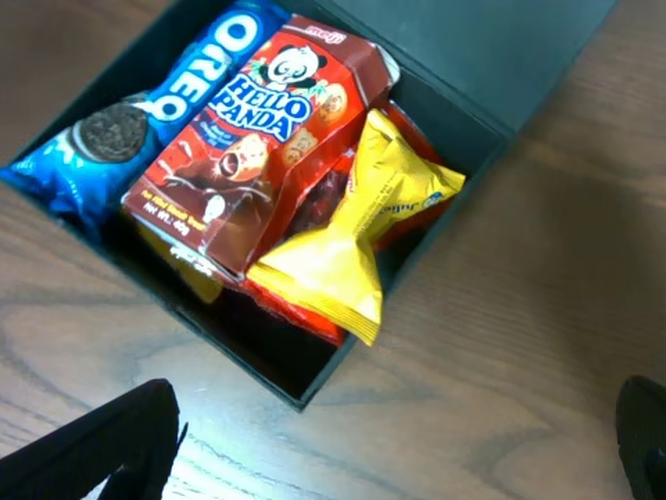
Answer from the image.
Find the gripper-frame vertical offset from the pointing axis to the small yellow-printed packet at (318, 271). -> 0.025 m down.
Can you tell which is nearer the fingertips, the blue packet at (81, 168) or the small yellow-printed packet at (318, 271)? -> The small yellow-printed packet.
